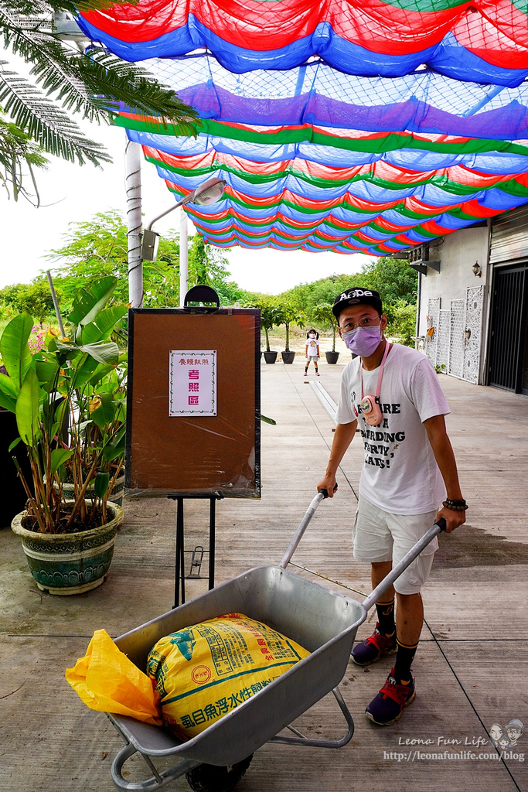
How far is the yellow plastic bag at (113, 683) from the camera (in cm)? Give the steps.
Edges: (88, 646), (161, 725)
Real size ≈ 32.6 cm
Apparent size = √((161 - 88)² + (725 - 646)²) = 108 px
Focal length ≈ 530 px
Depth = focal length × real size / apparent size = 530 × 32.6 / 108 = 160.0 cm
